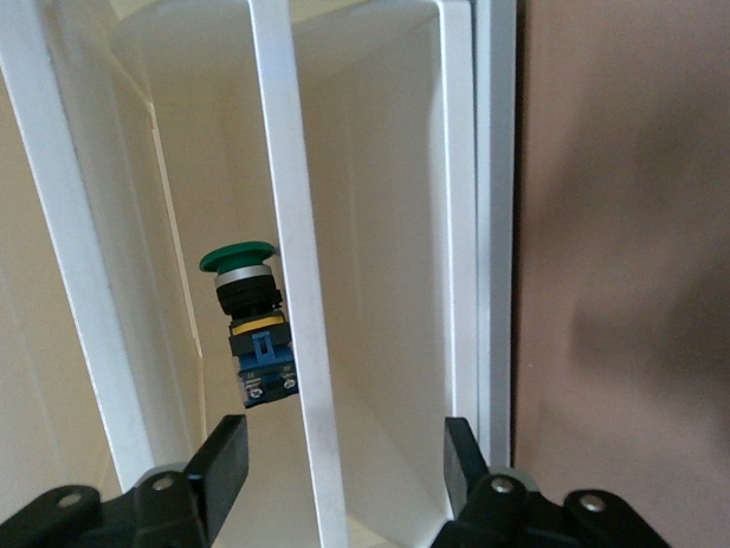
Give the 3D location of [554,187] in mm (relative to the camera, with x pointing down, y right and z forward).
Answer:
(-31, 69, 166)

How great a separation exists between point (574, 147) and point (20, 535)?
18.2 centimetres

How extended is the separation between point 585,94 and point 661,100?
0.028m

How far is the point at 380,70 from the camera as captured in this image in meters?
0.226

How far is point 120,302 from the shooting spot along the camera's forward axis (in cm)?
14.8

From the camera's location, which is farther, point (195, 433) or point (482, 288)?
point (195, 433)

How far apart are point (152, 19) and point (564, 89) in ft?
0.484

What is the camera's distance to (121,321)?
0.145 metres

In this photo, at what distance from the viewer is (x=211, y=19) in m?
0.167

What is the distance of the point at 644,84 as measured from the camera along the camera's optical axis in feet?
0.415

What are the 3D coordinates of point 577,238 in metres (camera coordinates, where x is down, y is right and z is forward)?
(-0.012, 0.074, 0.158)

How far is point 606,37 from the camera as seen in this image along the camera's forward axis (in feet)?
0.446

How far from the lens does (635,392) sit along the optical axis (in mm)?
144

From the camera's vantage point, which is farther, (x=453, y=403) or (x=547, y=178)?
(x=453, y=403)

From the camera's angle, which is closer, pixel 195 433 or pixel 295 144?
pixel 295 144

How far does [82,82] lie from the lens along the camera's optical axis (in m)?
0.155

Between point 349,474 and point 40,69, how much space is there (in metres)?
0.266
